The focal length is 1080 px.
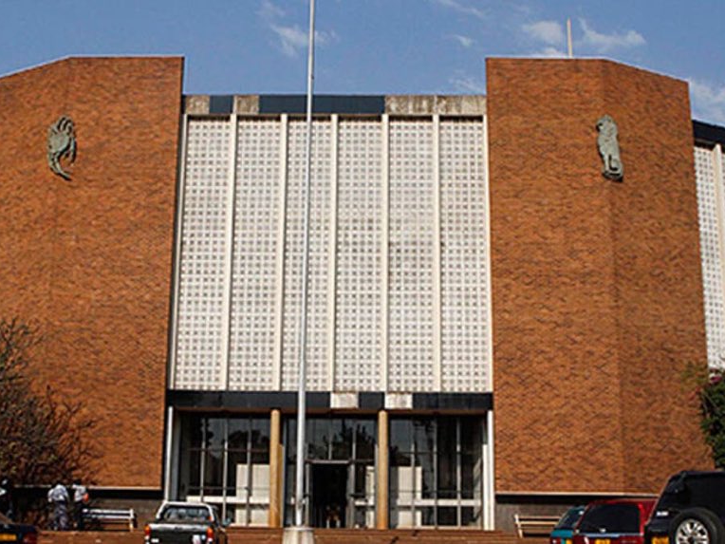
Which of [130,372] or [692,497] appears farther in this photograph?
[130,372]

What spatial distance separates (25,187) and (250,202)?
757 cm

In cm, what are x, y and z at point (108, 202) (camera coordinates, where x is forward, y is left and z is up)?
(3480, 822, 225)

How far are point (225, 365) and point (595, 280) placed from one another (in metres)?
11.9

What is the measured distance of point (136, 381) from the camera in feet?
110

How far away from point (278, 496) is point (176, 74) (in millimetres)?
14182

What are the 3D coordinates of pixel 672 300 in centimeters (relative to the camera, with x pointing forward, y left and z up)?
(3486, -983, -90)

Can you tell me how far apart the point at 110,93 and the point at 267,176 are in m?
5.92

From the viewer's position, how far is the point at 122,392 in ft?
110

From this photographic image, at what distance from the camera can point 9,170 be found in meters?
36.1

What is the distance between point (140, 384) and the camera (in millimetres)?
33454

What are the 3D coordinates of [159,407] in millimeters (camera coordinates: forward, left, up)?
(33355, 6277, -4207)

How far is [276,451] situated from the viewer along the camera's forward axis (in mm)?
33947

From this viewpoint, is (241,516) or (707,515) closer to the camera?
(707,515)

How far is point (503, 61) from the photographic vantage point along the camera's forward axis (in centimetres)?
3589

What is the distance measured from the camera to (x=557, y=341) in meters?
33.6

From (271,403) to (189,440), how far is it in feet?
11.1

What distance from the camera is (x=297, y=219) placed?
116 ft

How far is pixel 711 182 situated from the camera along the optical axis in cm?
3739

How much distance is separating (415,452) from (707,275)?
11.3 metres
